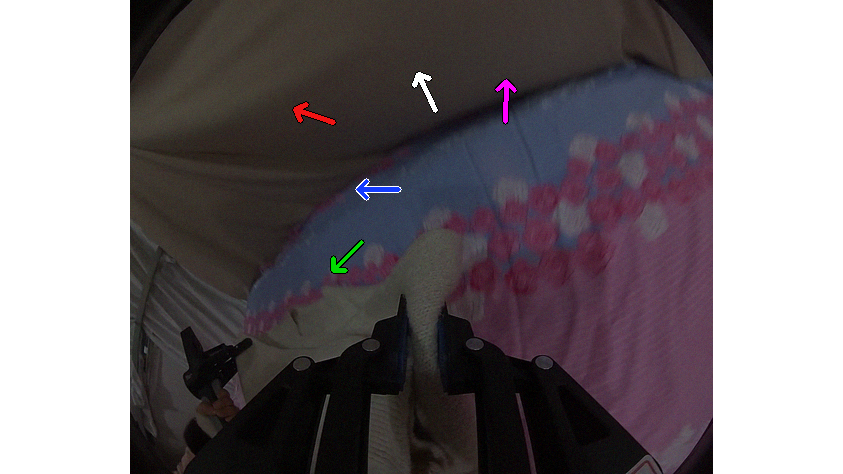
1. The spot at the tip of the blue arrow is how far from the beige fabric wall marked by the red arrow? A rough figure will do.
Around 9 inches, point to point.
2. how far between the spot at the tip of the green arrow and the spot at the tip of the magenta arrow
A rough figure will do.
Around 16 inches.
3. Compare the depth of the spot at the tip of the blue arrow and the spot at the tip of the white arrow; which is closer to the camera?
It looks like the spot at the tip of the white arrow is nearer.
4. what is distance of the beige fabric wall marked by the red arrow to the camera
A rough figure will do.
Maybe 9 inches.
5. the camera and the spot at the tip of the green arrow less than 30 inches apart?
yep
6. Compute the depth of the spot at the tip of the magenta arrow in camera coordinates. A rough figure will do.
Estimated at 9 inches.
